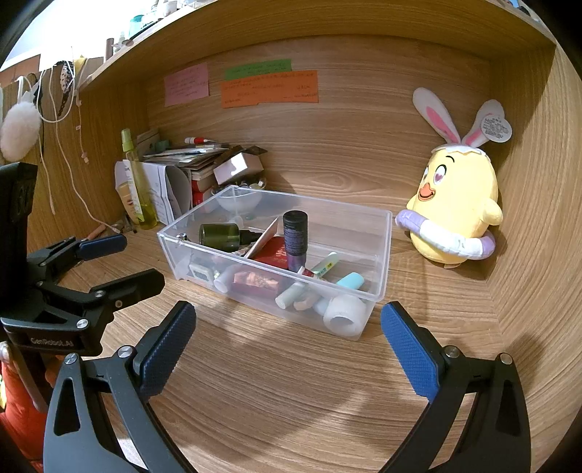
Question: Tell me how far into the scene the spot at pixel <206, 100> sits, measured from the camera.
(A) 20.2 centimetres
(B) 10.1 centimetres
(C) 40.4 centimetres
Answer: (C) 40.4 centimetres

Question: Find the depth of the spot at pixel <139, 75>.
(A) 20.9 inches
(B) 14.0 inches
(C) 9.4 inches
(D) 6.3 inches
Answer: (B) 14.0 inches

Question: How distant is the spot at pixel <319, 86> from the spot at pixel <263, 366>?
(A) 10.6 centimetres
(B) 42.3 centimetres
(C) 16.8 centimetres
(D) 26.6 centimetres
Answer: (B) 42.3 centimetres

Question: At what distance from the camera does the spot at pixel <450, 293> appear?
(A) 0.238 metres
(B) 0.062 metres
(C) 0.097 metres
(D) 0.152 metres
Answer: (A) 0.238 metres

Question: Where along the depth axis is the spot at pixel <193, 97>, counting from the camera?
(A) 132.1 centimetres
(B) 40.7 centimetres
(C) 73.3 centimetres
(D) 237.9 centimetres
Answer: (B) 40.7 centimetres

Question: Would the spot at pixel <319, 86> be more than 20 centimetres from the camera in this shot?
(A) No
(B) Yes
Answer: (B) Yes

